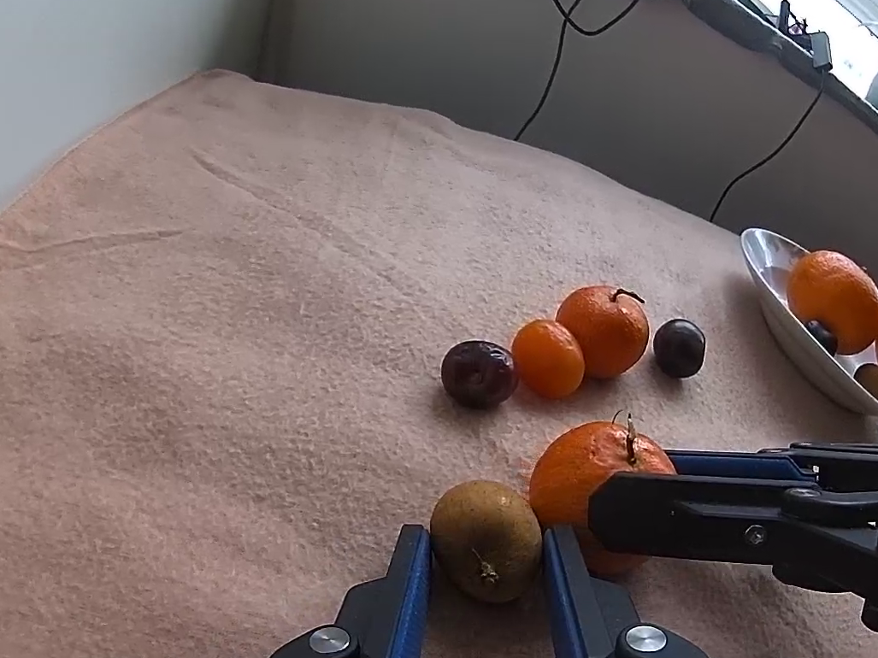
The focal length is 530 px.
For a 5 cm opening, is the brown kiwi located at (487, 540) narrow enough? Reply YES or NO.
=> YES.
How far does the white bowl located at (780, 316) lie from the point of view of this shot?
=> 25.2 cm.
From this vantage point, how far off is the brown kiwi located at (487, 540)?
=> 11.5 cm.
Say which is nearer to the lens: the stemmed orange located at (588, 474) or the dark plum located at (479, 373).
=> The stemmed orange.
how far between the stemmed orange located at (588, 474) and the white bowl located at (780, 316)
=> 19.5 cm.
